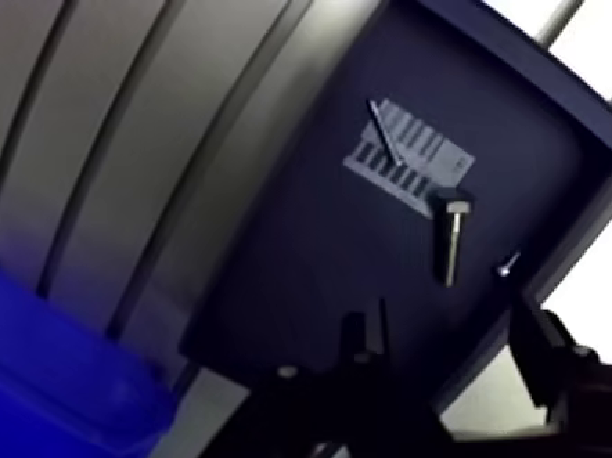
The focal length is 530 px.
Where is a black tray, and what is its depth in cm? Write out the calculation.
Location: (333, 249)
Endpoints: (290, 150), (509, 294)
Size in pixels = sqrt((509 - 290)^2 + (294 - 150)^2) = 262 px
True size ≈ 12.6 cm
Distance = focal length * true size / size in pixels = 530 * 12.6 / 262 = 25.5 cm
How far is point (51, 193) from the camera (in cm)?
24.4
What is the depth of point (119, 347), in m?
0.28
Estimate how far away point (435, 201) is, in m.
0.24
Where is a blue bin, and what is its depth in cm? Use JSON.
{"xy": [42, 407], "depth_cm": 21.3}
